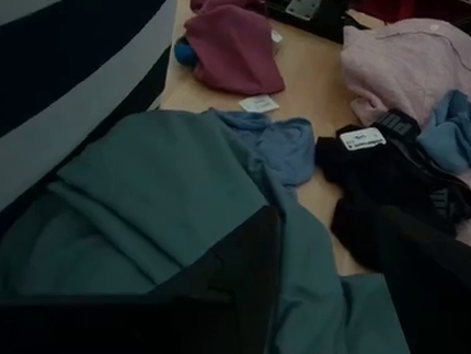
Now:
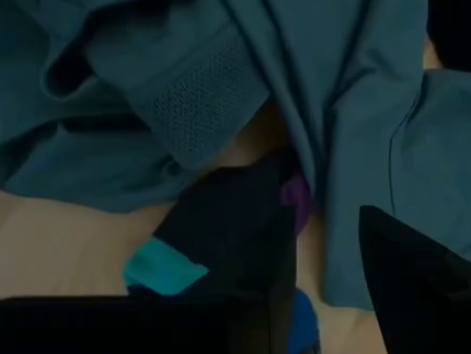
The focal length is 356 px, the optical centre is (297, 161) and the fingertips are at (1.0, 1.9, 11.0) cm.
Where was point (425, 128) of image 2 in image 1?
[362, 327]
